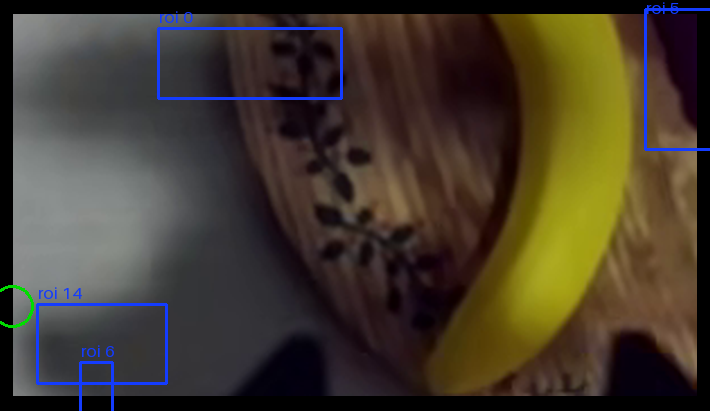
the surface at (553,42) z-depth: 23.1 cm
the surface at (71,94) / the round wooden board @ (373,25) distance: 8.9 cm
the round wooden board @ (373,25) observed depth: 24.9 cm
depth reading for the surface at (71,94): 24.0 cm
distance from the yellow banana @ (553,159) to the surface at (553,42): 3.2 cm
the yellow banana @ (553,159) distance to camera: 22.8 cm
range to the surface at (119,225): 24.1 cm
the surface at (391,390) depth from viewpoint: 25.0 cm
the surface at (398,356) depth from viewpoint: 23.9 cm
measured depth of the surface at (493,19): 25.5 cm
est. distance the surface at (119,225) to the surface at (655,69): 17.0 cm
